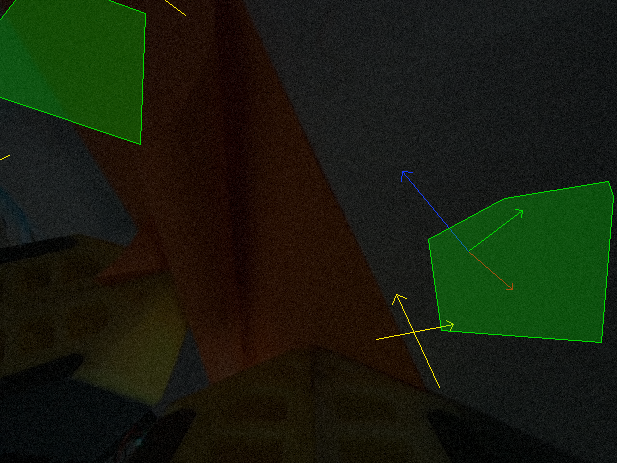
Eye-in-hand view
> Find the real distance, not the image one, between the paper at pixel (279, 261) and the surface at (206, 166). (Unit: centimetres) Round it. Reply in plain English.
distance from the paper at pixel (279, 261) to the surface at (206, 166) is roughly 3 cm
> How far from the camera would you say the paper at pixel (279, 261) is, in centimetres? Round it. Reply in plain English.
The paper at pixel (279, 261) appears at a camera distance of 8 cm.
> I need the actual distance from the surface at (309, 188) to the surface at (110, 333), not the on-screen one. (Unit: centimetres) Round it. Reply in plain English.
In the real scene, the surface at (309, 188) and the surface at (110, 333) are separated by 7 cm, point to point.
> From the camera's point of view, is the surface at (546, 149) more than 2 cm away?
Yes.
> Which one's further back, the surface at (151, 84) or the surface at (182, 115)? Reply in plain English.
As for the surface at (151, 84) and the surface at (182, 115), the farther away is the surface at (151, 84).
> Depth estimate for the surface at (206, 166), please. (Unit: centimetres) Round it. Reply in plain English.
The distance between the lens and the surface at (206, 166) is 7 cm.
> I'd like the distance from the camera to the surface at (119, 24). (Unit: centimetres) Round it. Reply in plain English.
The camera's distance to the surface at (119, 24) comes out to 8 cm.
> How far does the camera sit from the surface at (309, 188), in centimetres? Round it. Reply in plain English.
The surface at (309, 188) appears at a camera distance of 7 cm.
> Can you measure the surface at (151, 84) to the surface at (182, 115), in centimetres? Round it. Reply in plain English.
The surface at (182, 115) lies at a distance from the surface at (151, 84) of about 3 cm.
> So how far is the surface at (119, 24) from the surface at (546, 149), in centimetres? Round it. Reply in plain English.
Straight-line distance, the surface at (119, 24) to the surface at (546, 149): 9 cm.
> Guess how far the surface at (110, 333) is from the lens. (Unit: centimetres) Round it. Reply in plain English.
Relative to the camera, the surface at (110, 333) sits at a depth of 10 cm.
